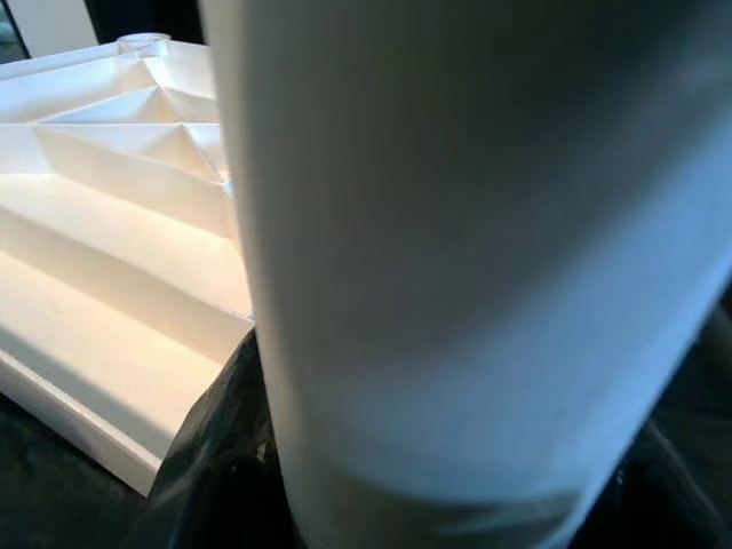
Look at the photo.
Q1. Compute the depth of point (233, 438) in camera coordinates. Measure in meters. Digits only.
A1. 0.059

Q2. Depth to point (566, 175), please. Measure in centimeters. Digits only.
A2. 4.5

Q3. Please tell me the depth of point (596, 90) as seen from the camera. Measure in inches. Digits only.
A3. 1.6

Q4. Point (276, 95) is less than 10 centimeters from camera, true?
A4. Yes.

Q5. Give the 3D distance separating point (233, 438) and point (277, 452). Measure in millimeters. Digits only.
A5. 6

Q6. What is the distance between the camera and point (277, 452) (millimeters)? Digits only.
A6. 60

